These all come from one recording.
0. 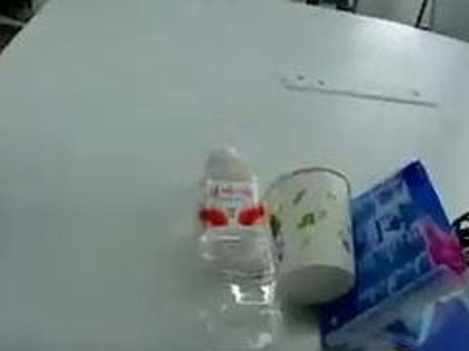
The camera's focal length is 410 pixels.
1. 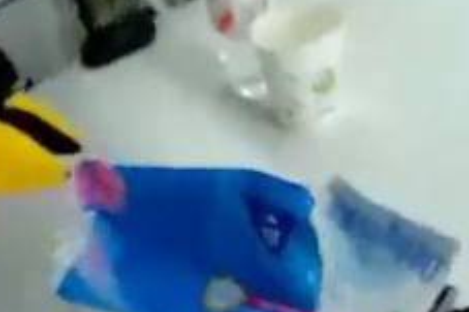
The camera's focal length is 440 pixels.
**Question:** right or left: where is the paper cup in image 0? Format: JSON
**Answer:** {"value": "right"}

